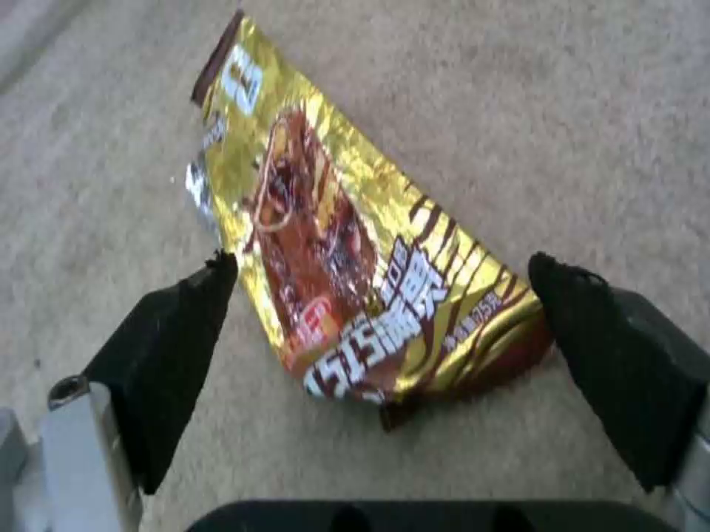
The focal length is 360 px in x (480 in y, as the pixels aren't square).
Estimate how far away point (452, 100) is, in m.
0.159
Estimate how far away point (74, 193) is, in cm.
24.0
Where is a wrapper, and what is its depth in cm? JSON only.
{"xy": [347, 281], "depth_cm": 13.4}
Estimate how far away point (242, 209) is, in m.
0.170
